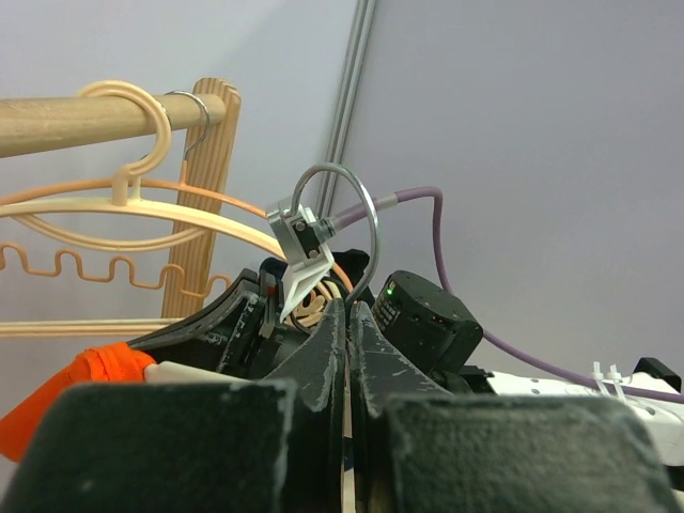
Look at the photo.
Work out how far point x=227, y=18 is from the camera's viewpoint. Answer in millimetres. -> 593
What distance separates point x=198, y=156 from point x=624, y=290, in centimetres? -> 72.3
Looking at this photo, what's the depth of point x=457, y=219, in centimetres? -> 84.6
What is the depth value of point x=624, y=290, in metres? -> 0.724
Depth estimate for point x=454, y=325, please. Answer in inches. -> 10.1
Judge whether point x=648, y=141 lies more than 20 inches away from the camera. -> yes
